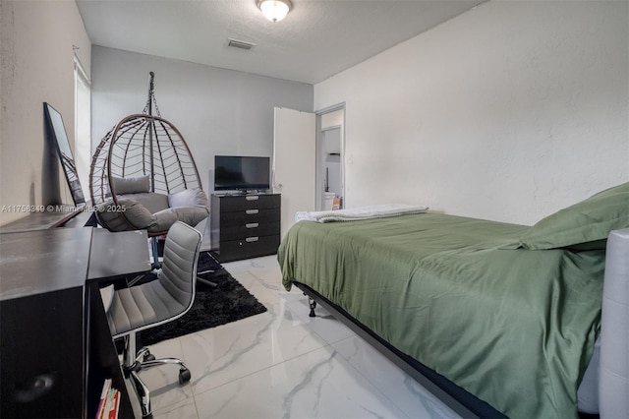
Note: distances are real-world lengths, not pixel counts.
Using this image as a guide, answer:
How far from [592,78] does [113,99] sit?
451 cm

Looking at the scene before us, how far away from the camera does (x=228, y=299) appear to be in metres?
2.59

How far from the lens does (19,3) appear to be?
4.66 feet

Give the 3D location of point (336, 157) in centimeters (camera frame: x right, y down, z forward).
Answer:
(57, -134, 775)

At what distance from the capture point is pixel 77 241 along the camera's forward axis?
1.08 m

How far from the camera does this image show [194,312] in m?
2.35

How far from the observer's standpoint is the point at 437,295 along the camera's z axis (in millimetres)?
1207

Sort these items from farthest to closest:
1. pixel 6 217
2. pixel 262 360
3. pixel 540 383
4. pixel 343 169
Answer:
pixel 343 169
pixel 262 360
pixel 6 217
pixel 540 383

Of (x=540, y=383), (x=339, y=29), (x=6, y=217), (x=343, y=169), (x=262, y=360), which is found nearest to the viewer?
(x=540, y=383)

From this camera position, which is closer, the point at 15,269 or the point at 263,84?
the point at 15,269

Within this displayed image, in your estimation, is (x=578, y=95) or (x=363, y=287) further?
(x=578, y=95)

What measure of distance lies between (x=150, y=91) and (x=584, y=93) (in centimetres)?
399

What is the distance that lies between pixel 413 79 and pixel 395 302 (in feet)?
8.73

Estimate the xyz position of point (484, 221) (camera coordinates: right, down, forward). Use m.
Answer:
(1.35, 0.10, 2.37)

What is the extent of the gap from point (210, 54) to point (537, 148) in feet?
11.6

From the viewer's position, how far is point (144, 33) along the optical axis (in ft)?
10.2

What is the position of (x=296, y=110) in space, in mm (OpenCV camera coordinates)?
(-277, -1503, 4535)

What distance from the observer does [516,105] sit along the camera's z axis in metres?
2.38

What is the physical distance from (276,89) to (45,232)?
392 centimetres

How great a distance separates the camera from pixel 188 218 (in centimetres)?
277

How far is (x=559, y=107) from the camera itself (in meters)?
2.16

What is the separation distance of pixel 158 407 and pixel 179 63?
152 inches

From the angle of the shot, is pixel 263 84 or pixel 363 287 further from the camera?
pixel 263 84
